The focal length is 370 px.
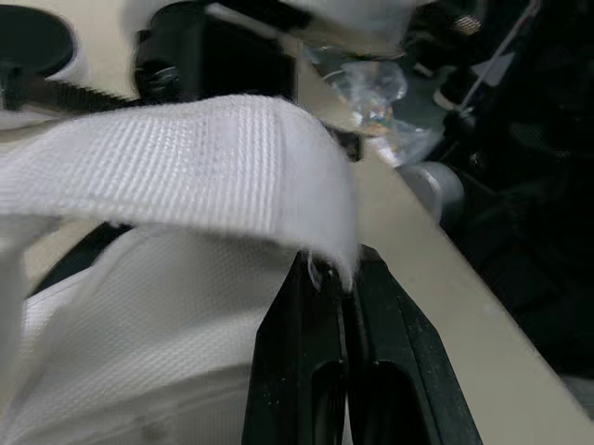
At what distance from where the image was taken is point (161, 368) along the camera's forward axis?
84 millimetres

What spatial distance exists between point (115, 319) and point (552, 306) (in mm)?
325

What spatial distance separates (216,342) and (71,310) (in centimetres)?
4.0

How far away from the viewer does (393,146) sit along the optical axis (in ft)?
3.32

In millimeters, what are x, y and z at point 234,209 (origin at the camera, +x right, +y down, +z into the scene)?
(-10, -2, 55)

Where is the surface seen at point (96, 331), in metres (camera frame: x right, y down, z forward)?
(-0.051, 0.028, 0.090)

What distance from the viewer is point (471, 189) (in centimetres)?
36.1

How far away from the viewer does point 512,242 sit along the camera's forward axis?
0.31 meters

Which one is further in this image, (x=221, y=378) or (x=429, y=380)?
(x=221, y=378)

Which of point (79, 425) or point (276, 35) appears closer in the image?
point (79, 425)

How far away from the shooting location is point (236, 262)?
0.311ft

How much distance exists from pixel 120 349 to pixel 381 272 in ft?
0.21

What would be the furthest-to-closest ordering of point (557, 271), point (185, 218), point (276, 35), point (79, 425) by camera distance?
point (557, 271) > point (276, 35) > point (79, 425) > point (185, 218)

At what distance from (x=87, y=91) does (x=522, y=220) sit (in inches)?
12.90

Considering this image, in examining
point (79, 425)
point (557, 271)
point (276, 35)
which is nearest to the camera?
point (79, 425)

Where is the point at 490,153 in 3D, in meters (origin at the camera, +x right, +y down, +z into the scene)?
(0.264, -0.092, 0.498)

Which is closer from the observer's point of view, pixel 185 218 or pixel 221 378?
pixel 185 218

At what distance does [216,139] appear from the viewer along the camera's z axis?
6.0 centimetres

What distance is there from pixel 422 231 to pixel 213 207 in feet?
0.61

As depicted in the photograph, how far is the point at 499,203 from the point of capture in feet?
1.08

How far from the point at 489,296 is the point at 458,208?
0.566 ft

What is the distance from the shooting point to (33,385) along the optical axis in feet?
0.28

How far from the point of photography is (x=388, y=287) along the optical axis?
7.1cm
